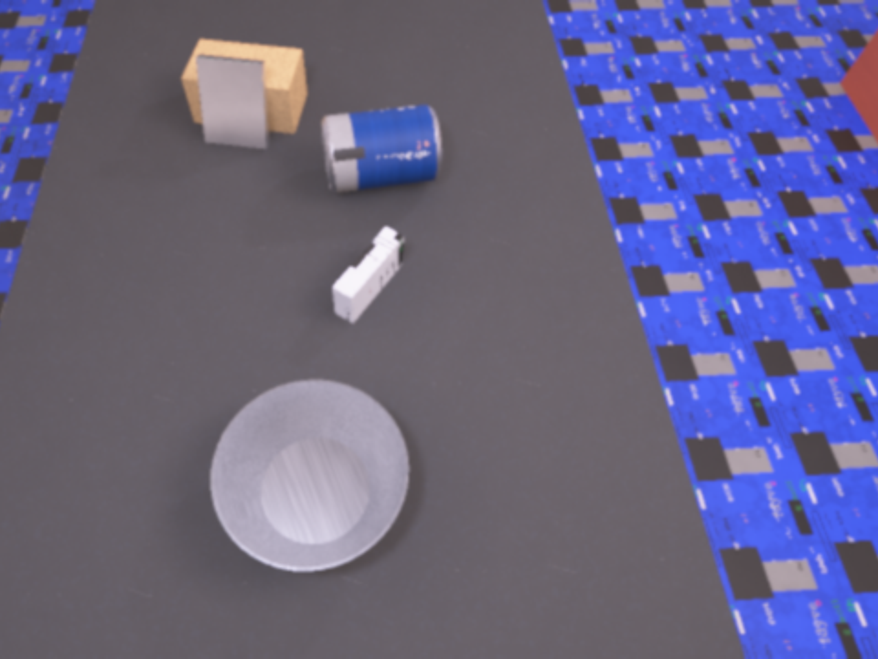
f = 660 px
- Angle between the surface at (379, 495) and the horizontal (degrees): 54°
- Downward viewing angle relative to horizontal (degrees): 58°
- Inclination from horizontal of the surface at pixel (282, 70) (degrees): 1°
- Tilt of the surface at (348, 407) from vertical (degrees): 29°
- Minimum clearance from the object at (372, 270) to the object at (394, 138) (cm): 7 centimetres
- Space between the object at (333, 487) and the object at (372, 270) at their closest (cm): 9 centimetres
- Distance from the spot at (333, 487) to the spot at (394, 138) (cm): 33 centimetres
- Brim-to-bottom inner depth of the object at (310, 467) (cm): 5 centimetres
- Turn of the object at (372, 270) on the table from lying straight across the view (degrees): 58°
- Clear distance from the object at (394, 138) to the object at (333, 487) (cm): 22 centimetres
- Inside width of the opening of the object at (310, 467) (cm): 14 centimetres
